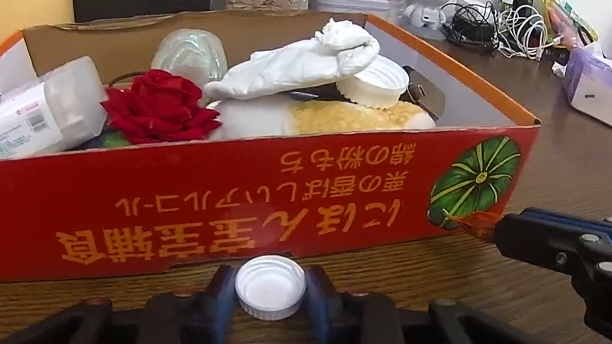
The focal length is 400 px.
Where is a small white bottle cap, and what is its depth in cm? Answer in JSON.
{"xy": [270, 282], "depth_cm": 15.2}
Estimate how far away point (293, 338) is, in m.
0.150
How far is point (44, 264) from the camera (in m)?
0.152
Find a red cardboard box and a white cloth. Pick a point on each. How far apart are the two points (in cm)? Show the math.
Red cardboard box: at (148, 208), depth ≈ 14.6 cm
White cloth: at (341, 49), depth ≈ 18.3 cm
Gap across the image ≈ 10.8 cm
Depth gap = 18.3 − 14.6 = 3.7 cm
Total distance = √(gap across the image² + depth gap²) = √(10.8² + 3.7²) = 11.4 cm
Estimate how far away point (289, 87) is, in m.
0.190
